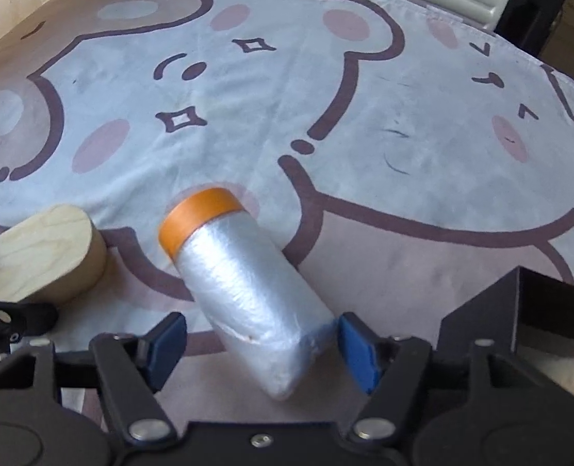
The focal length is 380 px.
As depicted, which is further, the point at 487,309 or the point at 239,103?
the point at 239,103

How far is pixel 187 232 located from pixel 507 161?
9.25 inches

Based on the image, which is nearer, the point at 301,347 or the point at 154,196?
the point at 301,347

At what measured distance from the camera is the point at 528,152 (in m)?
0.260

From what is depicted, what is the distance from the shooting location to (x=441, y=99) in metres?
0.276

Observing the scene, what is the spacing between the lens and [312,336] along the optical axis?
0.418 ft

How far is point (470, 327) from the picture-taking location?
152 mm

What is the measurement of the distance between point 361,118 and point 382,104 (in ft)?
0.085

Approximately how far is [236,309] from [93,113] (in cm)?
21.2

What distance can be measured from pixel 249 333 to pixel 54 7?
0.436 meters

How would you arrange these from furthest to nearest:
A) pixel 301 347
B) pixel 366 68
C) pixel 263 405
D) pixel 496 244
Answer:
pixel 366 68 → pixel 496 244 → pixel 263 405 → pixel 301 347

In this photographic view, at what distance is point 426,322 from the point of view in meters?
0.186

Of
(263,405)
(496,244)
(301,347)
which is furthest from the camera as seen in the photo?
(496,244)

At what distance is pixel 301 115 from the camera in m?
0.254

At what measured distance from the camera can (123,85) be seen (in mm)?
270

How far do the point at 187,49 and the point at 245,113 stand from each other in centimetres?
9.7

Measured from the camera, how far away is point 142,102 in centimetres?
26.0

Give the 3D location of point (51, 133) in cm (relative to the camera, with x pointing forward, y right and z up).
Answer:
(24.3, -17.5, 7.4)

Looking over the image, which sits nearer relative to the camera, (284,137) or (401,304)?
(401,304)

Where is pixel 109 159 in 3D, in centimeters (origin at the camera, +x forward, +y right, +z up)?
(23.3, -11.6, 4.8)

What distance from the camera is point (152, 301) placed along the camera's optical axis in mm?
185

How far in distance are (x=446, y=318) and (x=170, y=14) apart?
1.137ft

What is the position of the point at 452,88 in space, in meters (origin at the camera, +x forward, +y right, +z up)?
(0.286, 0.139, 0.119)
